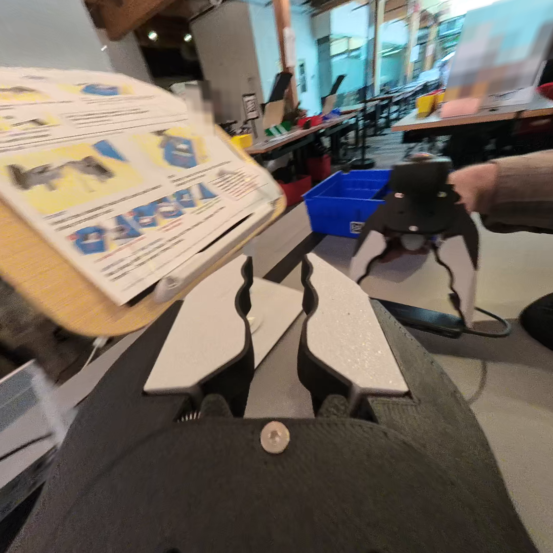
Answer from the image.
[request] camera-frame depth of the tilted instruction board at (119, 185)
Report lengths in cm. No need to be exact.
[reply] 26 cm
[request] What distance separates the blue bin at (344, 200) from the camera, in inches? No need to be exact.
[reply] 20 in
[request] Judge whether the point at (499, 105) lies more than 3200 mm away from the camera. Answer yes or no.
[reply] No
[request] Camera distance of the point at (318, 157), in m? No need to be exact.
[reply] 3.32 m
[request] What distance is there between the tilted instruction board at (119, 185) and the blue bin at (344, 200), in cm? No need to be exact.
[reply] 41 cm
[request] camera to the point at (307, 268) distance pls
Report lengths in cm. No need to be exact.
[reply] 11 cm
